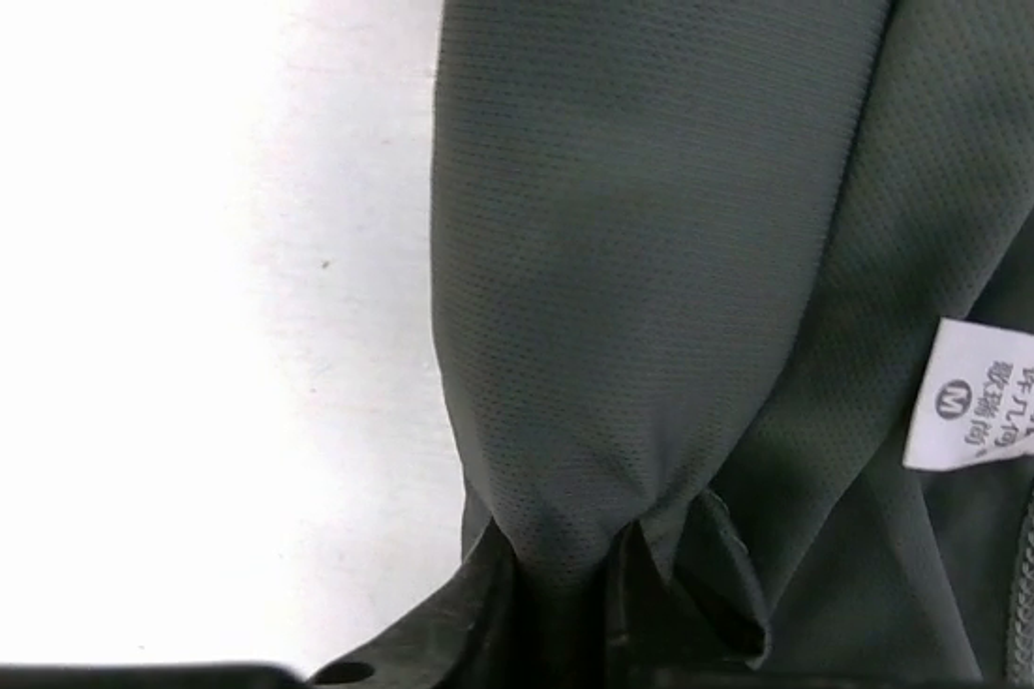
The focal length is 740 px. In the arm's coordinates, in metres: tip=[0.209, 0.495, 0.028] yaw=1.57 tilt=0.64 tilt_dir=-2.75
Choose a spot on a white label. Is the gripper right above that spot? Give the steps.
White label: pixel (995, 393)
Where the gripper would land: (589, 513)
Gap right in the picture ~ 0.075 m
Gap up in the picture ~ 0.032 m
Picture right, in the arm's axes = (cos(yaw), sin(yaw)) = (cos(1.57), sin(1.57)) = (0.001, 1.000)
Picture up, in the arm's axes = (-sin(yaw), cos(yaw)) = (-1.000, 0.001)
Move = gap right * picture right + gap up * picture up = 0.075 * (0.001, 1.000) + 0.032 * (-1.000, 0.001) = (-0.032, 0.075) m
Goal = tip + move = (0.209, 0.495) + (-0.032, 0.075) = (0.177, 0.570) m
Distance to move = sqrt((-0.032)**2 + 0.075**2) = 0.082 m
Lined up (within 0.02 m)? 0.082 >= 0.02, so no
